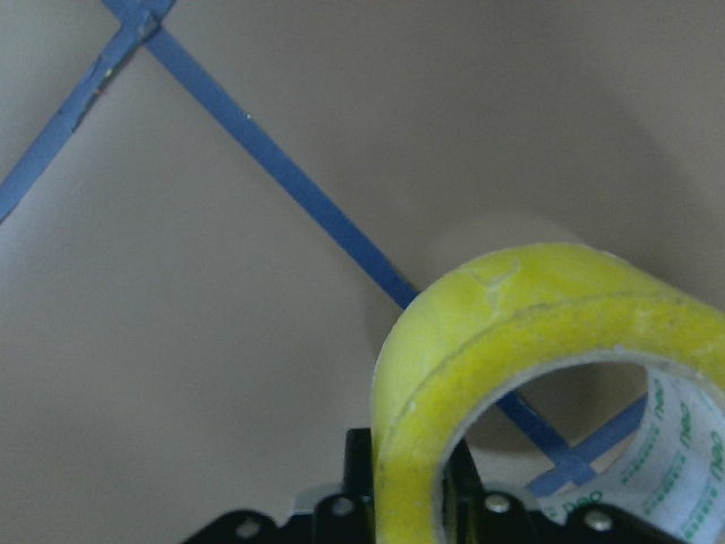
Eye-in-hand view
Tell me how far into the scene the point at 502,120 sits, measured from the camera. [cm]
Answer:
19 cm
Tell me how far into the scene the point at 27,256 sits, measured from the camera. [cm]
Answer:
22 cm
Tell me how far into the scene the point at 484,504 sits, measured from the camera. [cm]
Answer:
11 cm
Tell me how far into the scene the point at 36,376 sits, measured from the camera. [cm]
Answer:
23 cm
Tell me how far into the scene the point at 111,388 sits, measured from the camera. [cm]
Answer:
23 cm
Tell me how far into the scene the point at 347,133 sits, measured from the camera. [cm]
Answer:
19 cm
